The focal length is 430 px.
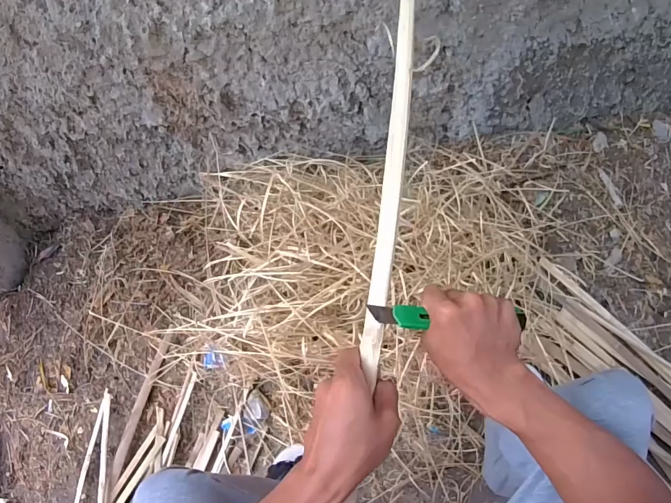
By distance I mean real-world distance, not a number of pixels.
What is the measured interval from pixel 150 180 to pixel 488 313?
92.9cm

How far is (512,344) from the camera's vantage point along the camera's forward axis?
1.180ft

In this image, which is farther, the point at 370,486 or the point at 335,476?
the point at 370,486

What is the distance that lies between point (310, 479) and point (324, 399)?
6.8 centimetres

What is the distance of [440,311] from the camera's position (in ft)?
1.164

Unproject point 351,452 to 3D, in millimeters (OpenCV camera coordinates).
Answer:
(13, 157, 308)

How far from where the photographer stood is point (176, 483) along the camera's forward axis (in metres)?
0.367

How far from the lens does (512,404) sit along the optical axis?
33.8 centimetres

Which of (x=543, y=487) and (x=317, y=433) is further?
(x=543, y=487)

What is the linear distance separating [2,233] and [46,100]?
476mm

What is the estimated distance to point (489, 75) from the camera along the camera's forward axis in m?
0.912

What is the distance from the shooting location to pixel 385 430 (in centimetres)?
32.2

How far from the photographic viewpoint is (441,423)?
77.0cm

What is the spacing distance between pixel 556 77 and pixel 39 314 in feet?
4.930

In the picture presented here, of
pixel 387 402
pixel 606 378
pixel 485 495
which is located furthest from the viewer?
pixel 485 495

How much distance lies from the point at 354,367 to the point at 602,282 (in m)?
0.839

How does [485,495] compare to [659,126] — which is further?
[659,126]

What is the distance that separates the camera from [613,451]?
29.0 cm

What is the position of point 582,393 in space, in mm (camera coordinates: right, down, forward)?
(258, 151, 376)

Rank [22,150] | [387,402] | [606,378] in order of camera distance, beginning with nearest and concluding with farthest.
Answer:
[387,402] < [606,378] < [22,150]

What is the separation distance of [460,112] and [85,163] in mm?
957

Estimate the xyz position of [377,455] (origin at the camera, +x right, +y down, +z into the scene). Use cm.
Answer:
(3.5, 16.4, 31.4)

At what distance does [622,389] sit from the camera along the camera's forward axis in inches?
14.11
